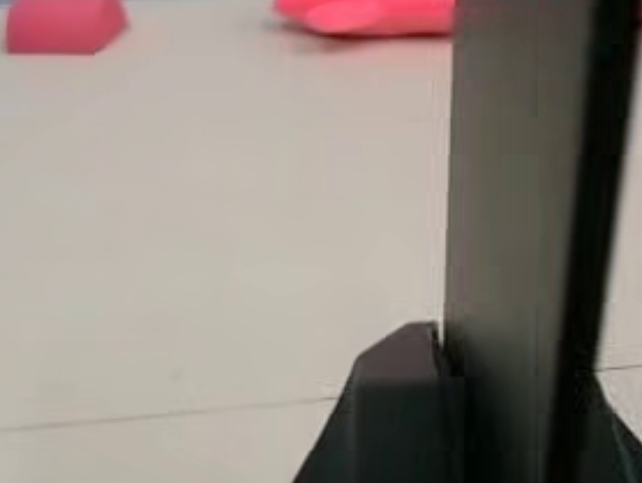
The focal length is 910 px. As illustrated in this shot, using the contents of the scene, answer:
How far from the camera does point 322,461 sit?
0.072 meters

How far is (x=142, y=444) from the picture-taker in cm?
21.7

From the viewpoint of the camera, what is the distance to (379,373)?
80 mm

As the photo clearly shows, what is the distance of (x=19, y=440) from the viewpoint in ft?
0.723

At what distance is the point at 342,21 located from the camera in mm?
457

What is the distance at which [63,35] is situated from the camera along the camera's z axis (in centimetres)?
47.8

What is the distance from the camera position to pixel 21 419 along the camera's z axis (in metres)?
0.227

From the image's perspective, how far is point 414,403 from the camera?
7.5 centimetres
